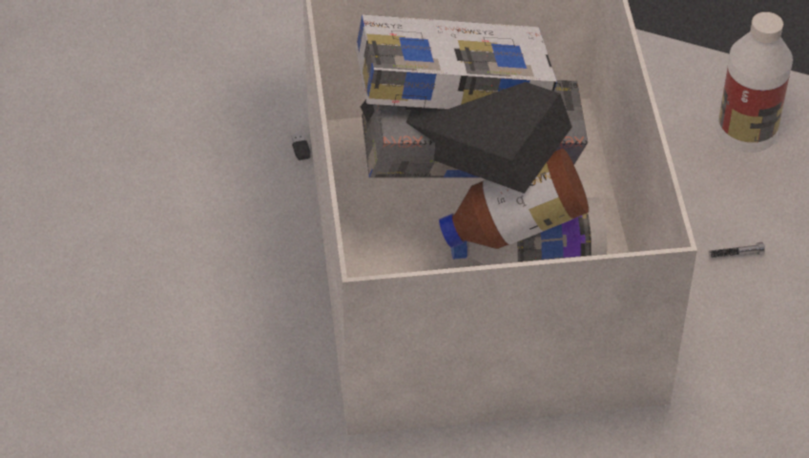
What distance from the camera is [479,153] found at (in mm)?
1843

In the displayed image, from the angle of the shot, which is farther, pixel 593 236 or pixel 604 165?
pixel 604 165

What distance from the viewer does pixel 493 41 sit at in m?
1.909

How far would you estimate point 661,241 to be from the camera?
6.027ft

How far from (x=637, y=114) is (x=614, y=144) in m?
0.129

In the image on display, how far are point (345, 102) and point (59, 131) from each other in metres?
0.298

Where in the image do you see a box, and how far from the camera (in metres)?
[446, 60], 1.870 metres

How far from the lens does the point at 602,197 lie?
204.4cm

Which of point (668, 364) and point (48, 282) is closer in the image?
point (668, 364)

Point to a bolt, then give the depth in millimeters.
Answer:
(738, 250), 1992 millimeters

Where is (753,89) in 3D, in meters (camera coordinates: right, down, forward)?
(0.346, -0.139, 2.022)

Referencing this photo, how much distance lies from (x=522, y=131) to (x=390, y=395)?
26.5cm

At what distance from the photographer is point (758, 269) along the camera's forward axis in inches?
78.26

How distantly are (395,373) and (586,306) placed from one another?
180 millimetres

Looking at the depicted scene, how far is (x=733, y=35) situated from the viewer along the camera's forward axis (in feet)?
10.875

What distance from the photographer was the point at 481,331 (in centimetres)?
176.4

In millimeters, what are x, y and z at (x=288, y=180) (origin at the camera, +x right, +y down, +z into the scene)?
(-117, -49, 2062)

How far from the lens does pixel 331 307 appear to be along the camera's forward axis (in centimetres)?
195.4

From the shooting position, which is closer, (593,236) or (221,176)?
(593,236)
